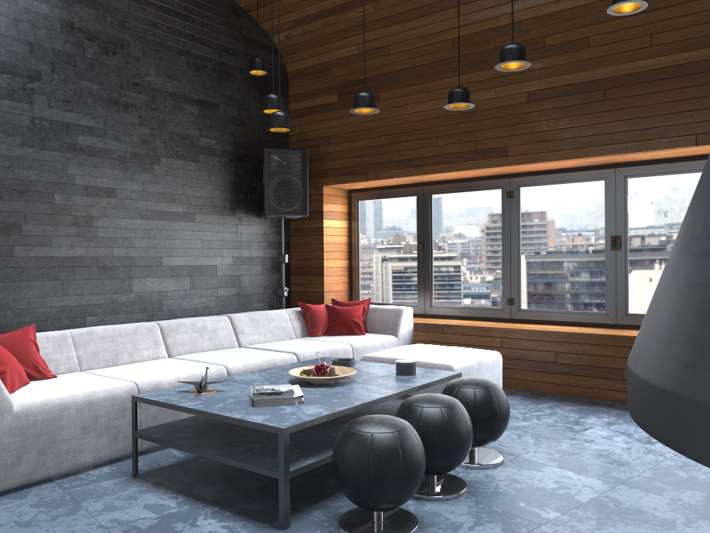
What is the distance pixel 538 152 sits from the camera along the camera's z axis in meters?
5.25

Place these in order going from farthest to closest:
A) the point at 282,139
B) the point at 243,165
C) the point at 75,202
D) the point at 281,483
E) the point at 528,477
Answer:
1. the point at 282,139
2. the point at 243,165
3. the point at 75,202
4. the point at 528,477
5. the point at 281,483

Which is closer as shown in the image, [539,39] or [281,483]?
[281,483]

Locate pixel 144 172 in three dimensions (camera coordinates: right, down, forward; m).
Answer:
(-1.89, -0.83, 5.52)

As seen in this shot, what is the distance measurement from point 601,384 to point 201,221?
12.8ft

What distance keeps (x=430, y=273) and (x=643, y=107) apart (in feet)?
8.42

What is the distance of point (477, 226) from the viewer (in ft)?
20.1

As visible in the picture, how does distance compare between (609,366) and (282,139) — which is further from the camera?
(282,139)

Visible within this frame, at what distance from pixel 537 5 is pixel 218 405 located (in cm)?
426

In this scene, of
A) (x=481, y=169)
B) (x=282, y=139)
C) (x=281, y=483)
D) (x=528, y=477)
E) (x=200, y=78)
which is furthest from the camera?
(x=282, y=139)

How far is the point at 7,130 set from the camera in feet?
15.1

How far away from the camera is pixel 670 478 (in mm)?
3168

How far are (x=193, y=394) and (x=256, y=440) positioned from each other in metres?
0.46

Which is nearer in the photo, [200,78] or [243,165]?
[200,78]

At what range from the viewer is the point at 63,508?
2849 millimetres

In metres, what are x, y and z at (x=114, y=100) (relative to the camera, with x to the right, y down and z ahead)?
(-2.07, -1.41, 5.29)

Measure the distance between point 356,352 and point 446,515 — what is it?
2578 millimetres

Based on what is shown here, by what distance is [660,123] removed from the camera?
4.67 metres

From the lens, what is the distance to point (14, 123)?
15.2 ft

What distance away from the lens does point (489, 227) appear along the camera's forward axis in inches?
238

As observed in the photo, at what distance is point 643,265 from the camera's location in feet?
17.0

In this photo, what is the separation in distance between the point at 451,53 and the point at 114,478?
4.54 metres

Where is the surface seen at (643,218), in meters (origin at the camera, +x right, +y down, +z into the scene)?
(2.44, -0.39, 5.19)
